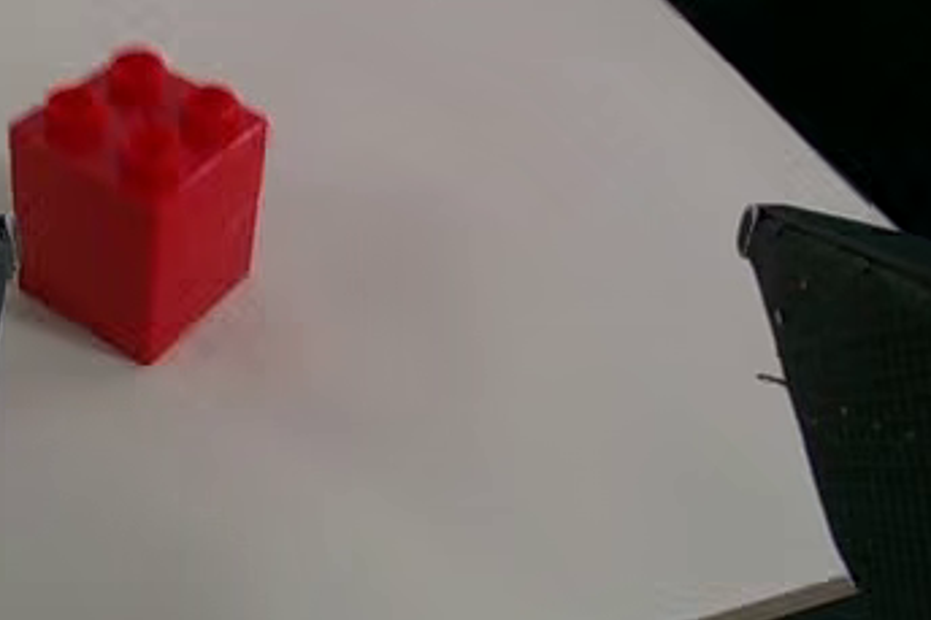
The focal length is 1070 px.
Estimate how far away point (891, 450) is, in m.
0.08
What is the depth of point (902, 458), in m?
0.08
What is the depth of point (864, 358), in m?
0.08
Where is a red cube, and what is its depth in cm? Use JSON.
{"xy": [139, 201], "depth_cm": 16.6}
